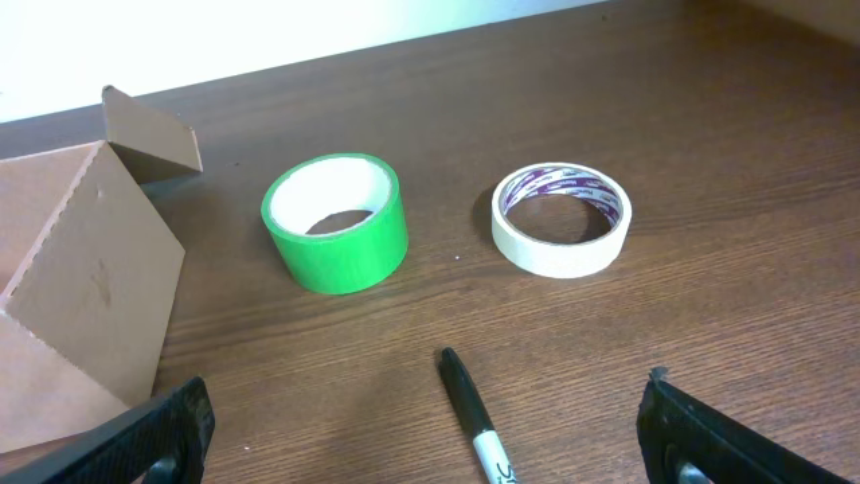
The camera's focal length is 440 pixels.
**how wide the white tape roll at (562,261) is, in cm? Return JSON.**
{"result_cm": 8.5}

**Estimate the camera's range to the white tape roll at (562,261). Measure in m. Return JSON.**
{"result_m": 0.270}

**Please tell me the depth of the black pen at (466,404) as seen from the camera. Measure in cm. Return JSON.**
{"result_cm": 21.6}

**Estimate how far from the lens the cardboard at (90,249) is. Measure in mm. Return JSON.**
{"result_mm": 232}

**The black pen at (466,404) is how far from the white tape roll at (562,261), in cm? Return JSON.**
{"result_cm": 10.8}

